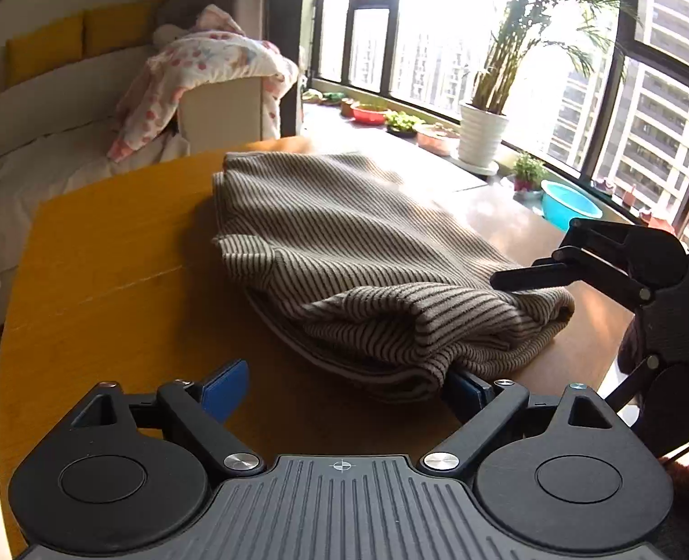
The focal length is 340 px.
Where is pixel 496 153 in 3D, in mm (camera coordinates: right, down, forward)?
(976, -813, 1929)

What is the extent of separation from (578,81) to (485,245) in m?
2.032

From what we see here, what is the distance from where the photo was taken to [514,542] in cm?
3.6

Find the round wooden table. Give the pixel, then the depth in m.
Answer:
(113, 272), 0.241 m

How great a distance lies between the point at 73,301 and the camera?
0.687ft

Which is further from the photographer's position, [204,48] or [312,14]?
[312,14]

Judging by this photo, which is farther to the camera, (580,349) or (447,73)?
(447,73)

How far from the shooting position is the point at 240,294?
0.780ft

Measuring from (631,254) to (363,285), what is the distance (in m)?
0.164

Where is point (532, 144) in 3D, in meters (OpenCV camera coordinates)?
(1.238, -0.891, 1.872)

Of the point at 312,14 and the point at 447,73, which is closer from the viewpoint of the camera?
the point at 447,73

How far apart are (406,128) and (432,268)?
8.013 feet

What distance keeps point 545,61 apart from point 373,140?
1870 mm

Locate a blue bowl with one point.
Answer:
(567, 203)

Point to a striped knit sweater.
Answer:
(339, 253)

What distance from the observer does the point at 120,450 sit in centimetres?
5.3

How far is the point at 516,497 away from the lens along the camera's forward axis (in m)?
0.045

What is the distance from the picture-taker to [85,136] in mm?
778

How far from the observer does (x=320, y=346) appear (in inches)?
7.00

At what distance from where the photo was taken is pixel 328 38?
10.464ft
